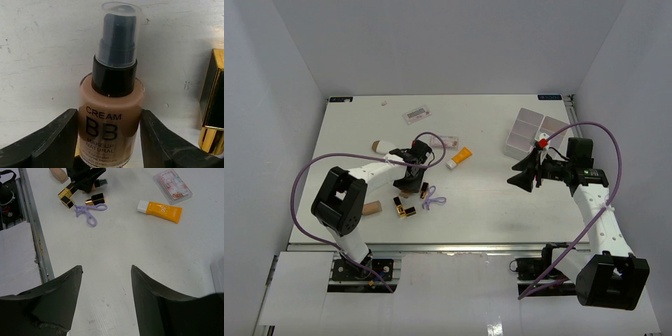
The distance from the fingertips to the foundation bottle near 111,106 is 3 cm.
